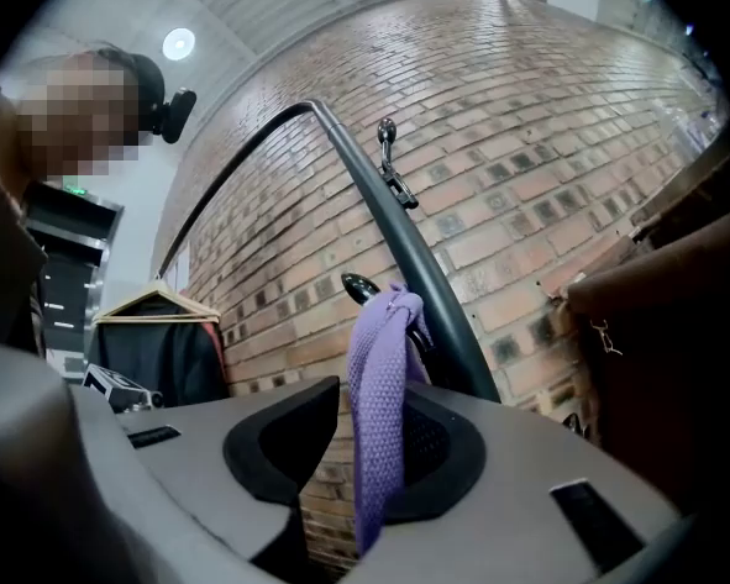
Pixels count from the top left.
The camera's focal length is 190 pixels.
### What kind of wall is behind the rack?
a brick wall

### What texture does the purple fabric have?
a bumpy, woven or knitted texture

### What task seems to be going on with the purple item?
hanging it on a rack hook

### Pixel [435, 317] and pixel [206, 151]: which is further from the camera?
pixel [206, 151]

